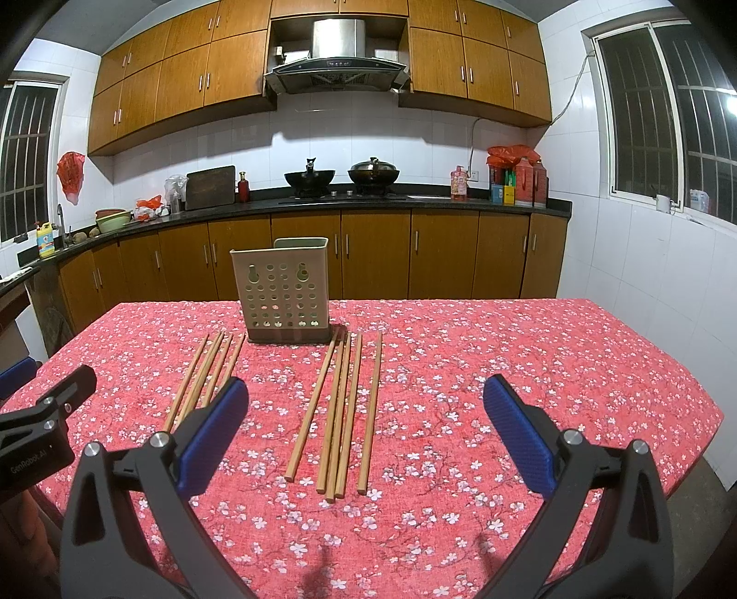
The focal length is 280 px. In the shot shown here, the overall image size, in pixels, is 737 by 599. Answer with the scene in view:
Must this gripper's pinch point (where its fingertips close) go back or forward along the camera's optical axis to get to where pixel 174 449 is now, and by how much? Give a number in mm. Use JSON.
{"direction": "back", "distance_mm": 70}

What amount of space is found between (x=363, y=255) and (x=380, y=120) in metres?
1.080

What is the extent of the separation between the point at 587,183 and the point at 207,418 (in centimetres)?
208.6

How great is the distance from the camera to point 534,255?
1633 millimetres

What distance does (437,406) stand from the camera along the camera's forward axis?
28.8cm

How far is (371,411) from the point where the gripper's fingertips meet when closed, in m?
0.169

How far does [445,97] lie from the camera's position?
1.445 meters

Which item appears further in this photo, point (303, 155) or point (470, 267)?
point (303, 155)

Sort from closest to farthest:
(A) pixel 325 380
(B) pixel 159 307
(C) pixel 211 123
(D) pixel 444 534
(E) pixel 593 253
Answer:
(D) pixel 444 534 → (A) pixel 325 380 → (B) pixel 159 307 → (E) pixel 593 253 → (C) pixel 211 123

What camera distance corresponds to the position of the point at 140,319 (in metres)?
0.455

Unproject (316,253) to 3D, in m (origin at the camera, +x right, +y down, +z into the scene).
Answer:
(-0.065, -0.060, 0.356)

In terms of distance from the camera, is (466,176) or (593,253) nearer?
(593,253)

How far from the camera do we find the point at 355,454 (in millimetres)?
231

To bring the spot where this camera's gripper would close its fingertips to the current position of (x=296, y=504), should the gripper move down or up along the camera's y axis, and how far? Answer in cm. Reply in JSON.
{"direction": "down", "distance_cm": 12.5}

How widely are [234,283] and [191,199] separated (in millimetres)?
877

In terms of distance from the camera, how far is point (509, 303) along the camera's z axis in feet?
1.824

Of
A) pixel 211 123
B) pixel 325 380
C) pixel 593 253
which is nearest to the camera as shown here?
pixel 325 380

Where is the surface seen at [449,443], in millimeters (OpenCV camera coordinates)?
(78, 136, 237)

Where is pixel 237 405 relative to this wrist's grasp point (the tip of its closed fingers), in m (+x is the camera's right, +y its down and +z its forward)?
(-0.052, 0.004, -0.032)

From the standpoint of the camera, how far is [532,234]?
1577 millimetres

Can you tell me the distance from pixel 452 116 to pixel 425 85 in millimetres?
496

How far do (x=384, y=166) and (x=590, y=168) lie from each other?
1370mm

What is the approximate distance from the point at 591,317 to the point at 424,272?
1.166 meters

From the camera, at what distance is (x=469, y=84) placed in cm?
136.0

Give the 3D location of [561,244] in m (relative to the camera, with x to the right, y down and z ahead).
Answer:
(1.368, -0.393, 1.631)

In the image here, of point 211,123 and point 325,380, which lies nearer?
point 325,380

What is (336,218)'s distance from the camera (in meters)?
1.448
